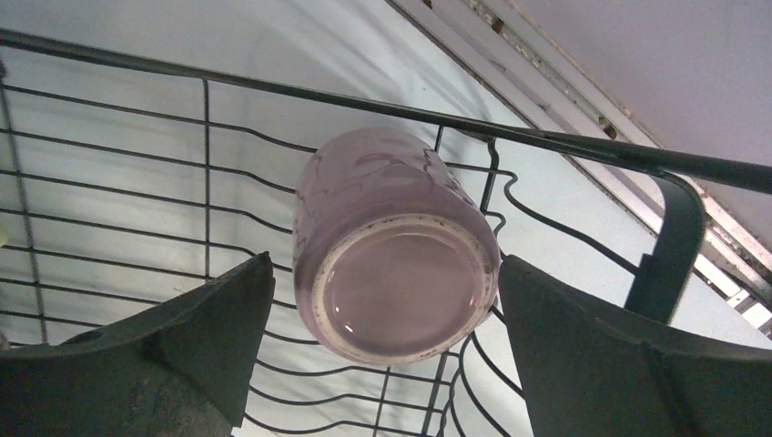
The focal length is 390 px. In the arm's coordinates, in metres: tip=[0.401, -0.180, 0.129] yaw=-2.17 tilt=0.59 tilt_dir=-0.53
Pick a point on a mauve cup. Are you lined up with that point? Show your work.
Mauve cup: at (395, 257)
Where the gripper would land: (385, 263)
Offset right in the image ≈ 0.004 m
Offset up in the image ≈ 0.004 m
Image right, in the arm's axes = (cos(yaw), sin(yaw)) = (cos(-2.17), sin(-2.17)) = (-0.564, -0.826)
Image up, in the arm's axes = (-sin(yaw), cos(yaw)) = (0.826, -0.564)
Move = offset right × image right + offset up × image up = 0.004 × (-0.564, -0.826) + 0.004 × (0.826, -0.564) = (0.001, -0.006) m
Target = tip + move = (0.401, -0.180) + (0.001, -0.006) = (0.402, -0.186) m
Distance to move = √(0.001² + (-0.006)²) = 0.006 m
Lined up (within 0.02 m)? 0.006 < 0.02, so yes
